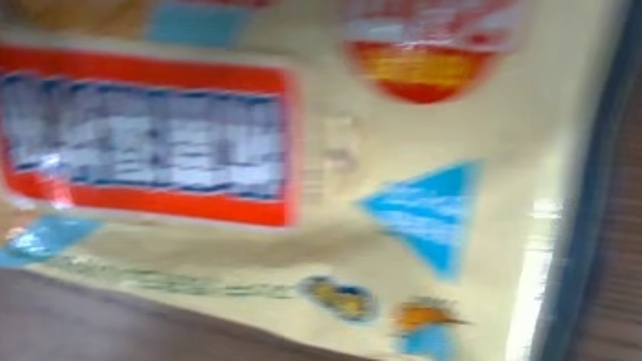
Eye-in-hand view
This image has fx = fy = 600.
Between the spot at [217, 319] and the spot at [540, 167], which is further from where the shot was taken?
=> The spot at [217, 319].
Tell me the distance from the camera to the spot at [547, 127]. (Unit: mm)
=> 146 millimeters.
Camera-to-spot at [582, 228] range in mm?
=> 150 millimeters.
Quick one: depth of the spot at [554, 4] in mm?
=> 139 millimeters.
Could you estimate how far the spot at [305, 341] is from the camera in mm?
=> 190 millimeters.
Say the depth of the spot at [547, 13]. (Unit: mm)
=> 140 millimeters.
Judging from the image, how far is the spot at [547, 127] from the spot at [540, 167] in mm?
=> 10 millimeters.
